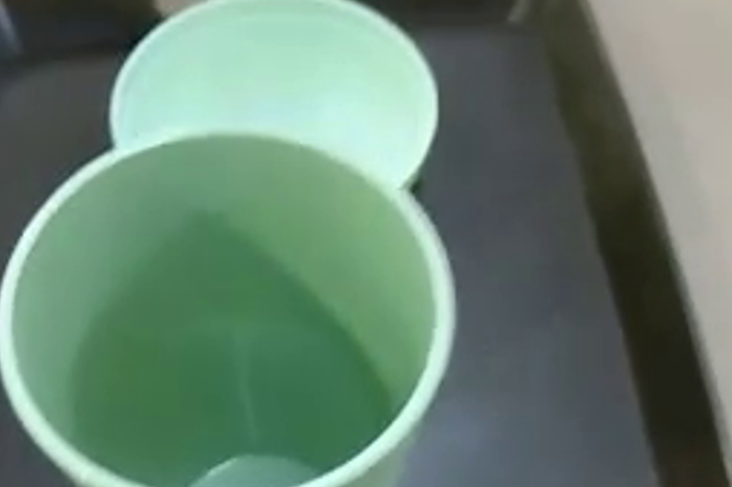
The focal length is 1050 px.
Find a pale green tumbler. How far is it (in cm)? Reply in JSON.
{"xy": [226, 309], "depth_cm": 27.1}
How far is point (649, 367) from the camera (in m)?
0.36
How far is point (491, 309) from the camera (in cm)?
37.8
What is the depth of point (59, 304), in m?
0.22
